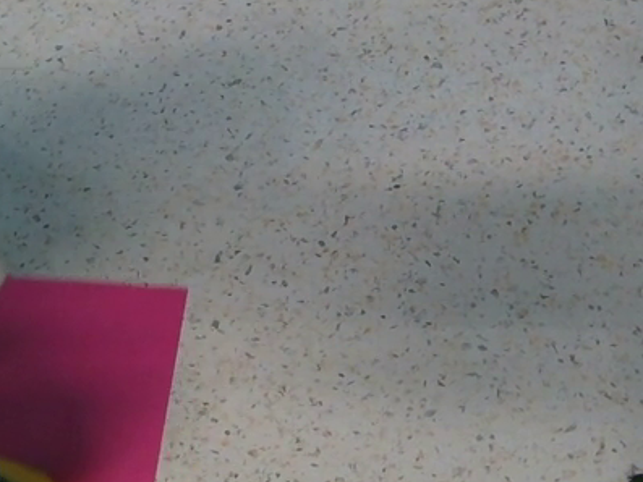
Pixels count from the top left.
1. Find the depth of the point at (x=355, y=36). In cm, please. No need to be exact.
33 cm.
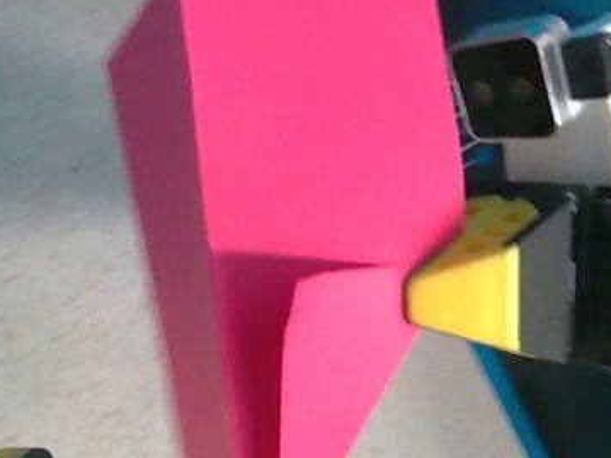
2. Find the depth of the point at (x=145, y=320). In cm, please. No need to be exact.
41 cm.
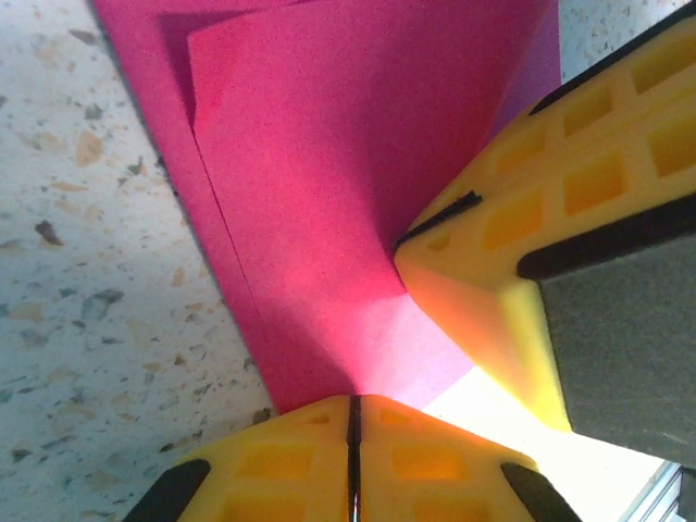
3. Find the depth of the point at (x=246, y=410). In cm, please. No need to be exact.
8 cm.
